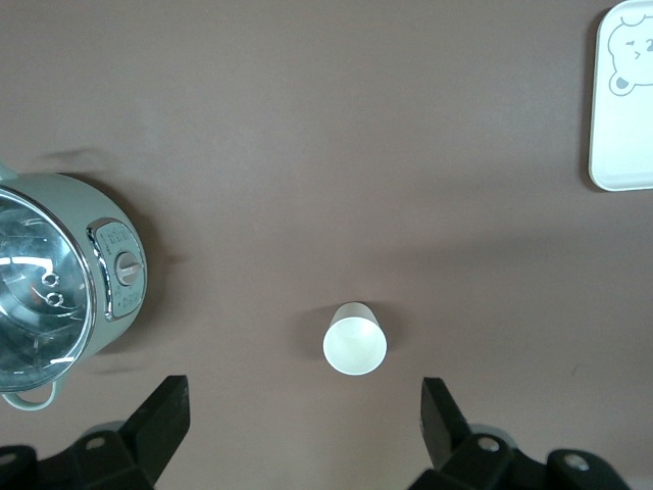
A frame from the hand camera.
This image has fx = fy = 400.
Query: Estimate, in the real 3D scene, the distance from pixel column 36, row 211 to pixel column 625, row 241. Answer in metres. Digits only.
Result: 0.715
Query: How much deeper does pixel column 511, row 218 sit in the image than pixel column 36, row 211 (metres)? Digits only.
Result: 0.113
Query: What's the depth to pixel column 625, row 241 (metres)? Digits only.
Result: 0.525
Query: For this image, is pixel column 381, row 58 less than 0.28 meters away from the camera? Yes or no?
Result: No.
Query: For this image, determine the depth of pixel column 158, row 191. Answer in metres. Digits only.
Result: 0.533
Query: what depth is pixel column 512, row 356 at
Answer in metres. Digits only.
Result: 0.565
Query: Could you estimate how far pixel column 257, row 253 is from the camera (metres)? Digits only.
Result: 0.547
